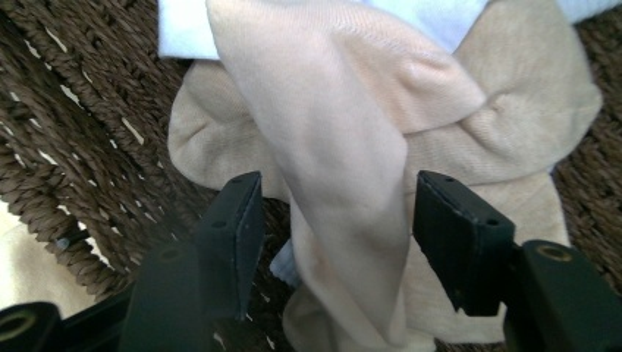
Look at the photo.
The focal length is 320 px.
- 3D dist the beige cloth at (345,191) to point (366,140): 1.7 centimeters
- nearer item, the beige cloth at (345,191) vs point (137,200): the beige cloth at (345,191)
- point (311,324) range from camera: 13.7 centimeters
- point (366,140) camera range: 9.8 centimeters
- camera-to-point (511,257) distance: 6.8 centimeters
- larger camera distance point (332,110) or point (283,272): point (283,272)
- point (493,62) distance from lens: 10.5 centimeters
